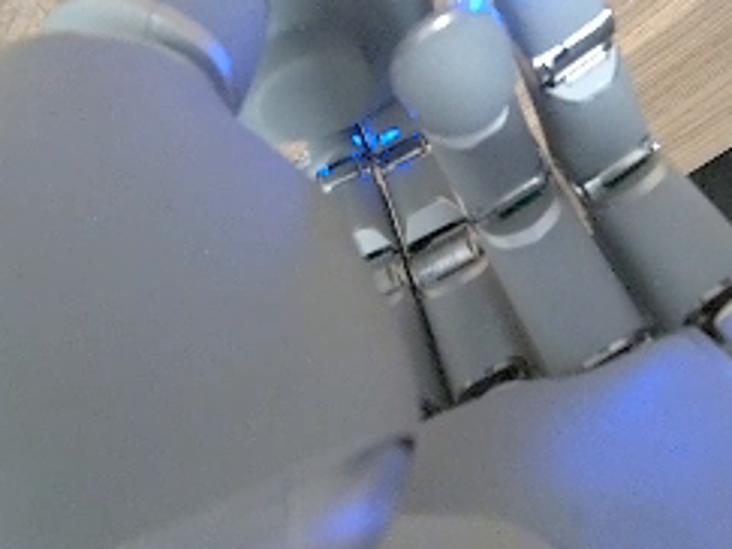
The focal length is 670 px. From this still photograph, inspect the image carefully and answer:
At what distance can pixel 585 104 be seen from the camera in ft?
0.361

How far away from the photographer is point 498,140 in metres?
0.115

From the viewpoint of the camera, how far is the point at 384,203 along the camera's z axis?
14.7cm

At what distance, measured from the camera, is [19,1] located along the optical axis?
0.221m

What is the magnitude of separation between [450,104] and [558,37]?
0.021 meters

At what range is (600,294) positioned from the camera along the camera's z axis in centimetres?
10.9

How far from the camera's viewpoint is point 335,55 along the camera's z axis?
13.5 centimetres

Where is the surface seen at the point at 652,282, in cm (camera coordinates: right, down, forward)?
(4.7, 0.1, 10.5)

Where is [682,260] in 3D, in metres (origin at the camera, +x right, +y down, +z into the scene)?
(0.051, -0.002, 0.102)

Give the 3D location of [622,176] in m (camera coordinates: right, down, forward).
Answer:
(0.046, -0.016, 0.114)

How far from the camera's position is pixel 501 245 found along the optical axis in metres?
0.121

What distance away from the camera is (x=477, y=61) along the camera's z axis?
0.107 metres

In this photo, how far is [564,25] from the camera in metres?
0.103
